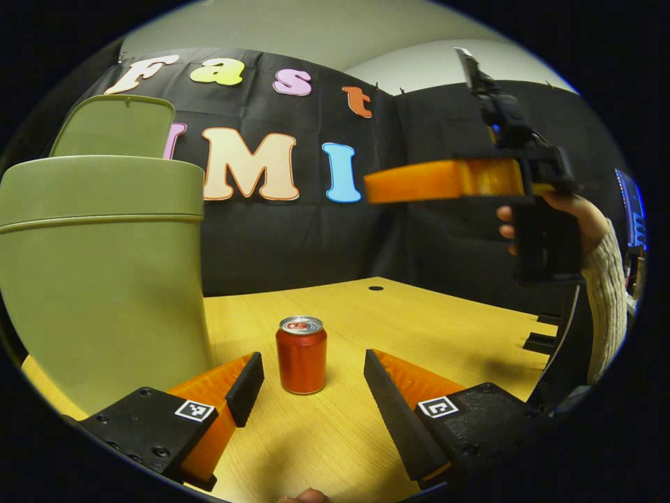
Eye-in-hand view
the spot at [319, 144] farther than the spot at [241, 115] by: 184 millimetres.
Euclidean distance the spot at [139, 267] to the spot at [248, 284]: 631 millimetres.
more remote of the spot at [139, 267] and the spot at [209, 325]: The spot at [209, 325].
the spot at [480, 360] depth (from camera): 276 millimetres.
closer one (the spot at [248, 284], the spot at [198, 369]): The spot at [198, 369].
